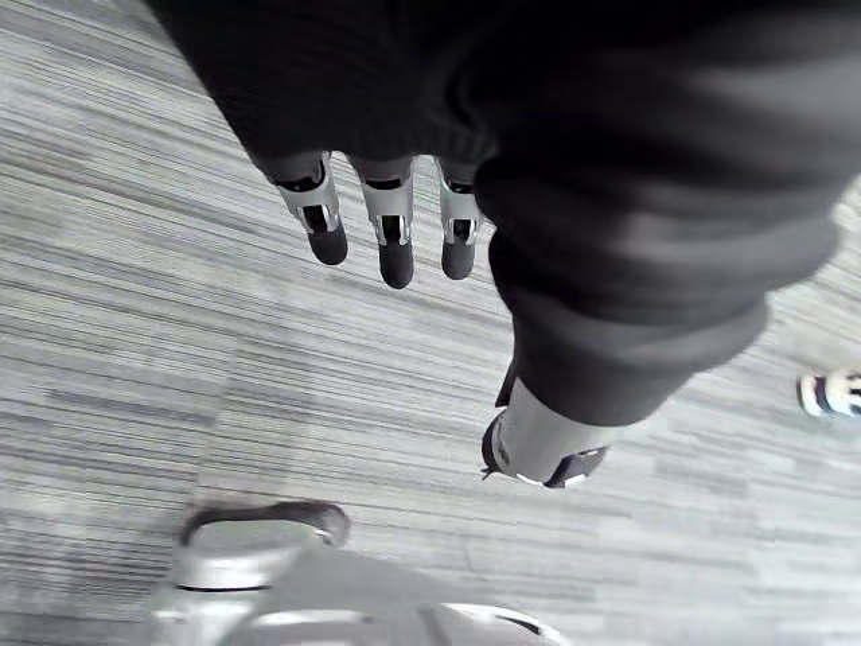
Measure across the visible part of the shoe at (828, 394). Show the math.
Actual span ~ 9.2 cm
Edge pixels: (828, 372), (828, 416)
Span in pixels = 416 - 372 = 44 px
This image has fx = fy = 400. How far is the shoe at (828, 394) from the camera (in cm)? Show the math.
Depth = focal length * actual span / span in pixels = 400 * 9.2 / 44 = 83.6 cm
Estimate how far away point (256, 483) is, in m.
0.45
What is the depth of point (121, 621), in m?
0.39
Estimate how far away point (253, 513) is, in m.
0.45
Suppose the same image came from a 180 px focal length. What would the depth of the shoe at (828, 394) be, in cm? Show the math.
Depth = focal length * actual span / span in pixels = 180 * 9.2 / 44 = 37.6 cm
